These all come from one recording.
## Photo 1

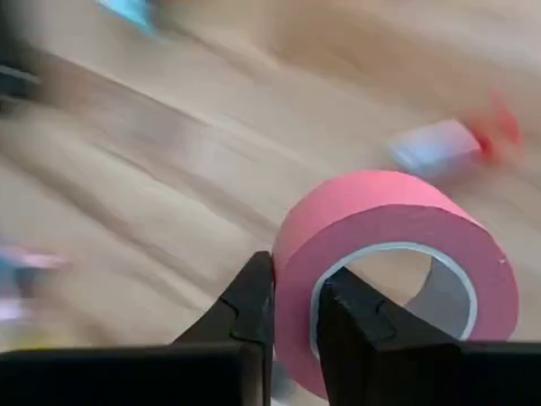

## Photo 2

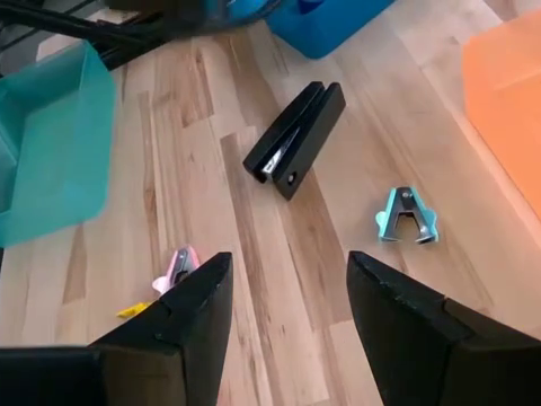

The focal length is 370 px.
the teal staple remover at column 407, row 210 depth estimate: 29.8 cm
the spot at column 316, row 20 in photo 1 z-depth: 18.9 cm
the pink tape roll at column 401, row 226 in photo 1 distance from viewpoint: 8.3 cm
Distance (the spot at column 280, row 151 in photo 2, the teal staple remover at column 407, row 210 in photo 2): 12.9 cm
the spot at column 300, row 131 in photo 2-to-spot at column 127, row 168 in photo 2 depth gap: 9.6 cm
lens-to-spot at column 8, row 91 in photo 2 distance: 54.0 cm
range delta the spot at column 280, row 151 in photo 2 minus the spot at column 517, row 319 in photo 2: 10.3 cm
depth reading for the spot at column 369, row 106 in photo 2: 37.2 cm
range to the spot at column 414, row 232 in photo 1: 8.4 cm
